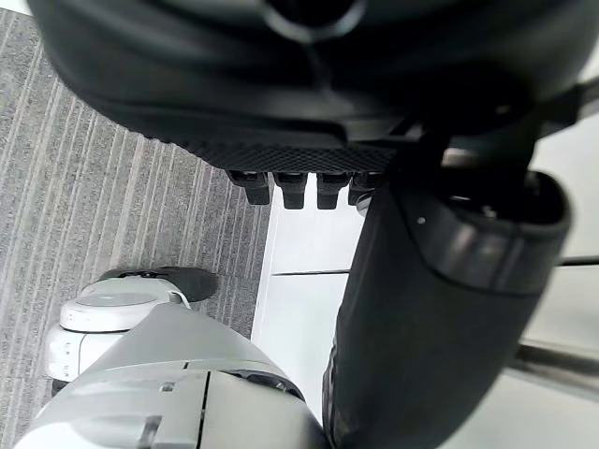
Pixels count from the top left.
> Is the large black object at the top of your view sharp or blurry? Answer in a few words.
Somewhat blurry
> Of the two, the grey floor @ (112, 169) and the spot at pixel (313, 166), which is closest to the camera?
spot at pixel (313, 166)
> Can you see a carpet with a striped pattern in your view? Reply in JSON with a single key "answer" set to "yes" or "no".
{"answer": "yes"}
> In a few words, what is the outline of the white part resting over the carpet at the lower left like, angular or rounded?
Mostly rounded
